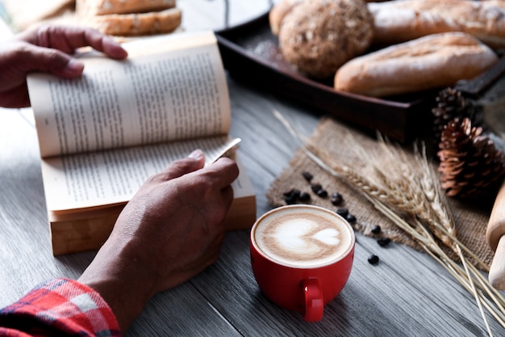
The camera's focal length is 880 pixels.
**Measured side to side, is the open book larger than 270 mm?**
No.

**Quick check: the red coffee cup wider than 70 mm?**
Yes.

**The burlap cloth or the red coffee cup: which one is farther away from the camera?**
The burlap cloth.

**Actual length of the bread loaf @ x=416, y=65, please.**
173 mm.

